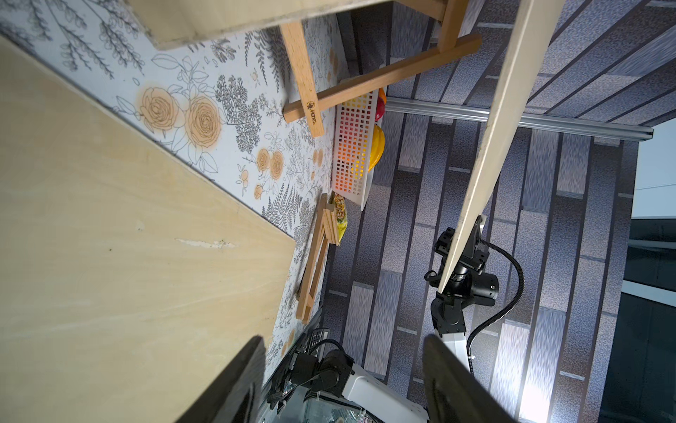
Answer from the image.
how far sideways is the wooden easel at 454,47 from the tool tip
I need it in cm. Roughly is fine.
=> From here, 15cm to the right.
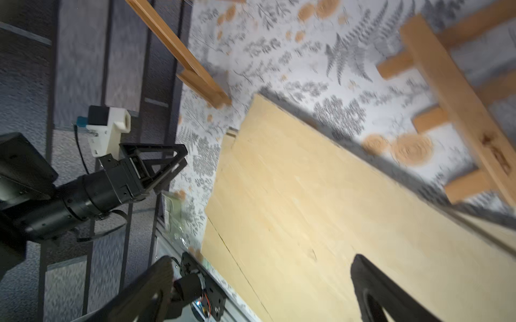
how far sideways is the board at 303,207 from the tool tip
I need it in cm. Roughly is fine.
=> From here, 7cm to the right.
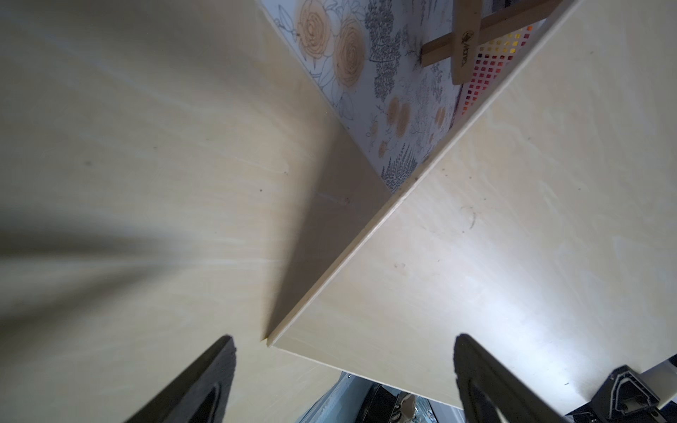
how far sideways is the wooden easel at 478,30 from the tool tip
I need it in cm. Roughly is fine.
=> From here, 13cm to the right.
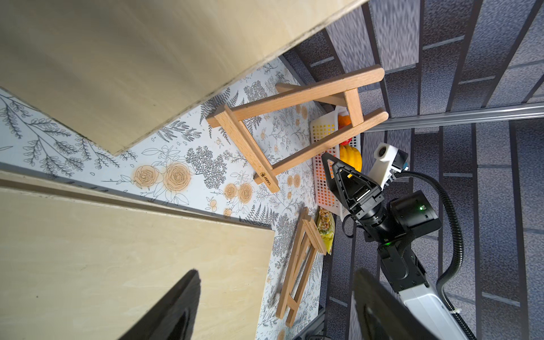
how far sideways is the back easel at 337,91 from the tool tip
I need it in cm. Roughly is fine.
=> From here, 9cm to the right.
